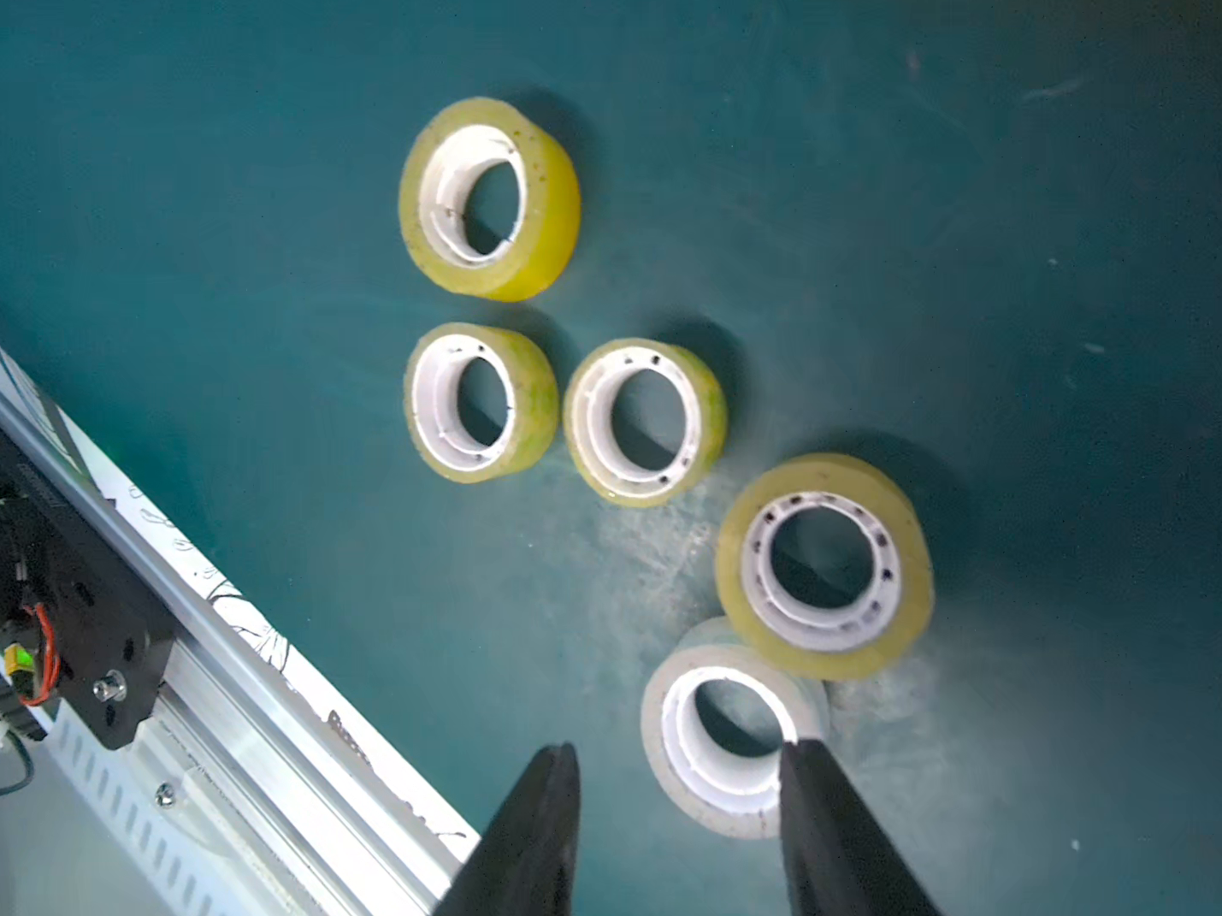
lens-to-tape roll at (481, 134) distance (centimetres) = 16
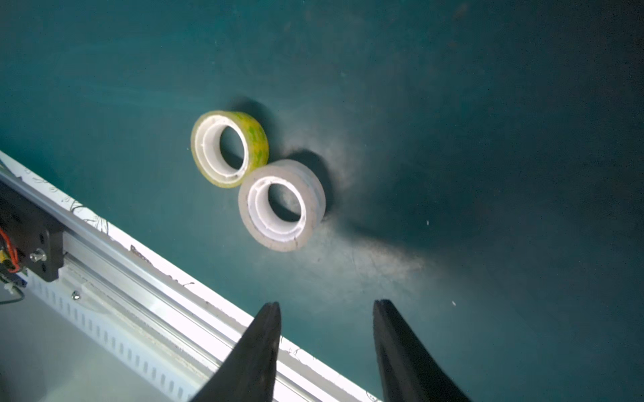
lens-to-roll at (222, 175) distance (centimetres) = 13
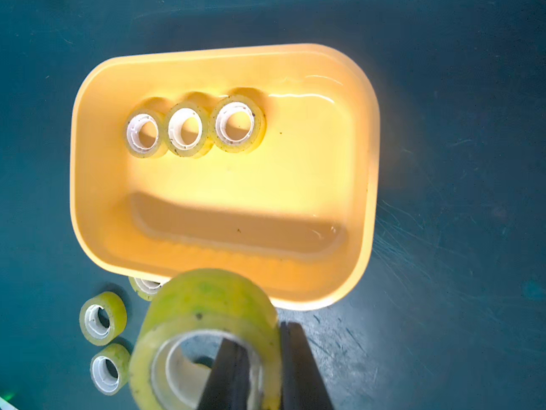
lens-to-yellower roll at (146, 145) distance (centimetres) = 28
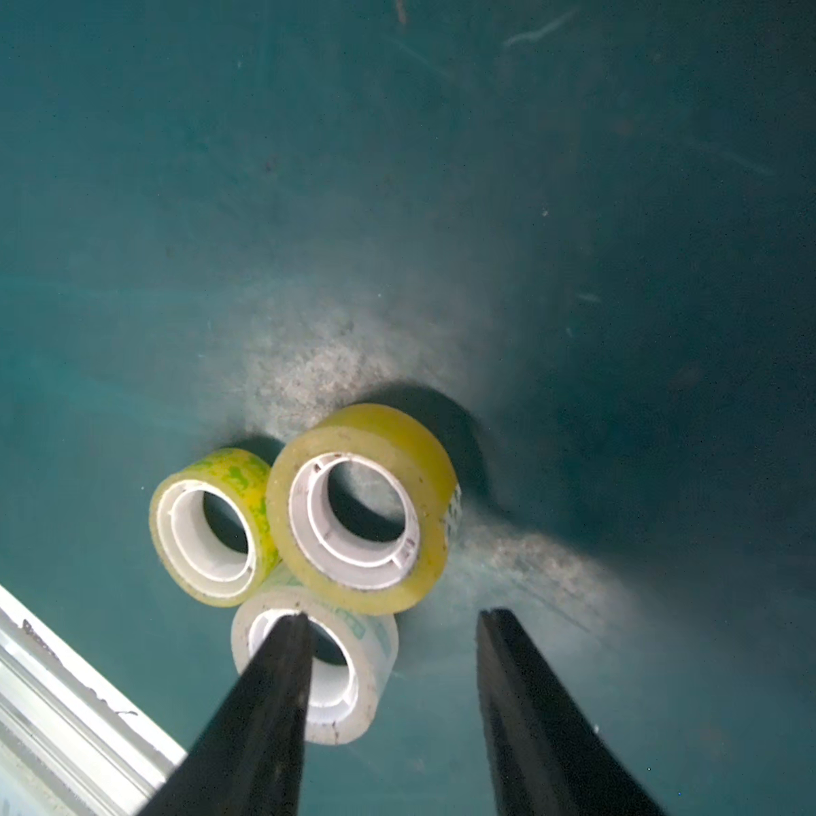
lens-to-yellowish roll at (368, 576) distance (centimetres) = 12
